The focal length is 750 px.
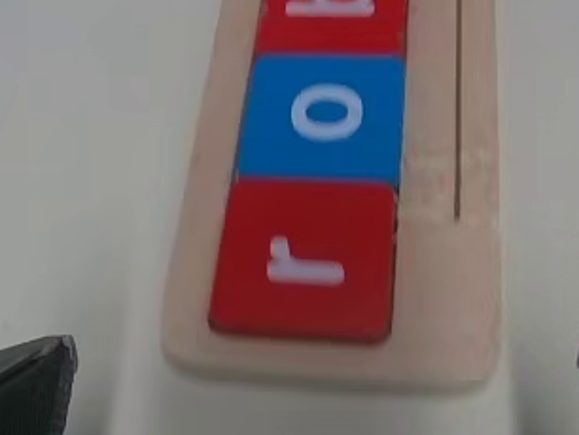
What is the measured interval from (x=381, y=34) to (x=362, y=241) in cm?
5.0

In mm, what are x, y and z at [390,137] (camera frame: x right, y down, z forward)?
(19, -15, 146)

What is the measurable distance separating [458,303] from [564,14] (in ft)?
0.26

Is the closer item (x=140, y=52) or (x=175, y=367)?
(x=175, y=367)

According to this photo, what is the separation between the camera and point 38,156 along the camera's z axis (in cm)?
16.5

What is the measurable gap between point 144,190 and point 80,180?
0.01 m

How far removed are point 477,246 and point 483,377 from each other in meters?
0.03

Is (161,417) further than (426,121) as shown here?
No

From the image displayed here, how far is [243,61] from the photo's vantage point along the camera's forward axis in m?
0.17

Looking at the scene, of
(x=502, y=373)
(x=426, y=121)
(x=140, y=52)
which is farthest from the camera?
(x=140, y=52)

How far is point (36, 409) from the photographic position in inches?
3.44

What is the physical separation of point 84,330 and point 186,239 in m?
0.03

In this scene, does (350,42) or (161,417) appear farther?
(350,42)

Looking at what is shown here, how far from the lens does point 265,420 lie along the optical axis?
0.421 feet

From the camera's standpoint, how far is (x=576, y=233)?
0.14 meters

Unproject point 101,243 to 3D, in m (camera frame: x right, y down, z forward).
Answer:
(-0.038, 0.005, 0.151)

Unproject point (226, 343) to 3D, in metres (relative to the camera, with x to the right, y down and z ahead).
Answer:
(-0.011, 0.022, 0.131)

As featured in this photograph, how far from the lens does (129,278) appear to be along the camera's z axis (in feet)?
0.48

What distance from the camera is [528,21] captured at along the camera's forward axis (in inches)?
6.79

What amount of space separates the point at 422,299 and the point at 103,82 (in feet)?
0.30

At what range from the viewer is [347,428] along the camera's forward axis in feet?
0.41

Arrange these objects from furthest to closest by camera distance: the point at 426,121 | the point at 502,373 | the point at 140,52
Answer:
the point at 140,52, the point at 426,121, the point at 502,373

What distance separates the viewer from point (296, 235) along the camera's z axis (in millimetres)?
137
